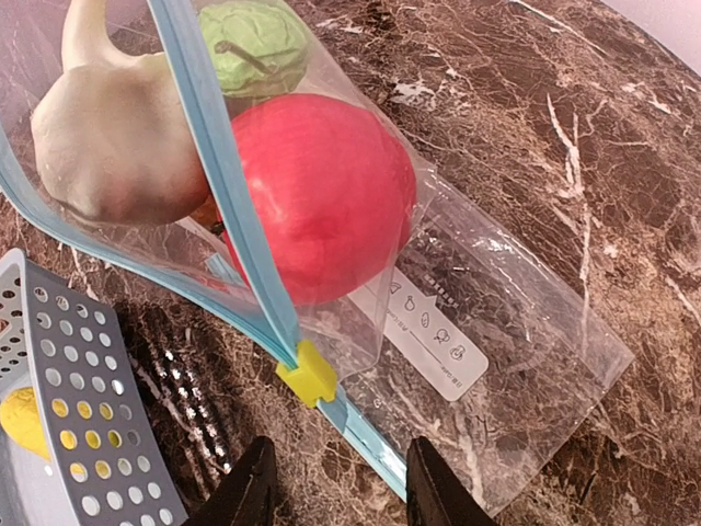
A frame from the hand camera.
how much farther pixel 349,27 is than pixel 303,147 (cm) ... 16.2
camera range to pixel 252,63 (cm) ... 10.9
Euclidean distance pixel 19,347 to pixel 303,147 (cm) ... 24.7
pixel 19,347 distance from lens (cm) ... 19.0
